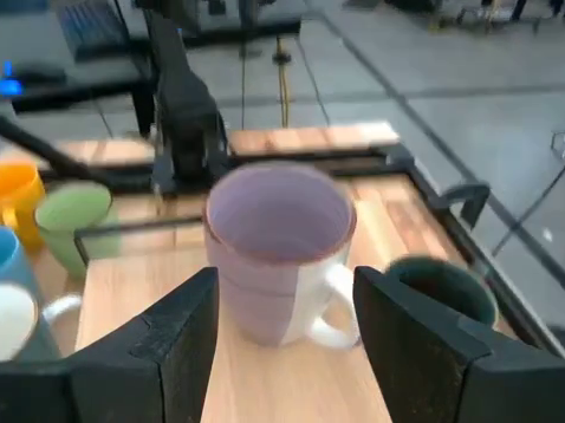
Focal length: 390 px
The lavender mug at pixel (279, 220) and the green mug at pixel (442, 281): which one is nearer to the camera?
Looking at the lavender mug at pixel (279, 220) and the green mug at pixel (442, 281), what sits nearer the lens is the lavender mug.
I'd like to know the width of the lavender mug at pixel (279, 220). Answer in centimeters.
A gripper closing on the lavender mug at pixel (279, 220) needs an opening of about 7.5 cm.
Give the true size of the lavender mug at pixel (279, 220) along its longest axis. Answer in centimeters.
Based on the photo, the length of the lavender mug at pixel (279, 220) is estimated at 11.8 cm.
